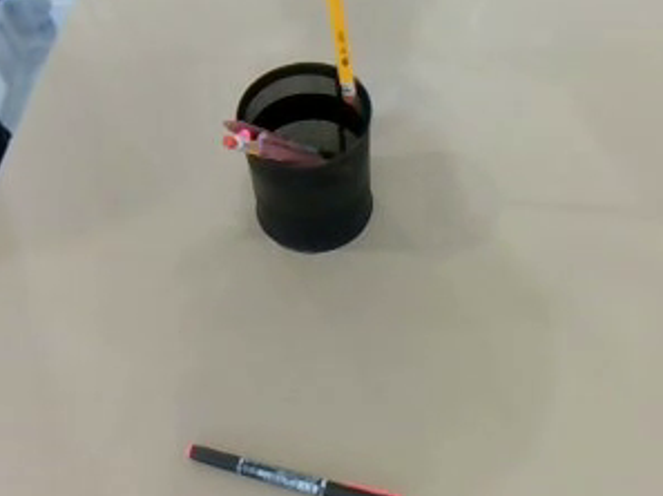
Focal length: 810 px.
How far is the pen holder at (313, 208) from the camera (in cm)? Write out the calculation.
True span: about 12.5 cm
Edges: (304, 63), (304, 251)
Apparent span = 251 - 63 = 188 px
Depth = focal length * true span / apparent span = 810 * 12.5 / 188 = 53.9 cm
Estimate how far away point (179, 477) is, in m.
0.494
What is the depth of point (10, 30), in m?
1.827
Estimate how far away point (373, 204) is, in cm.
56.4
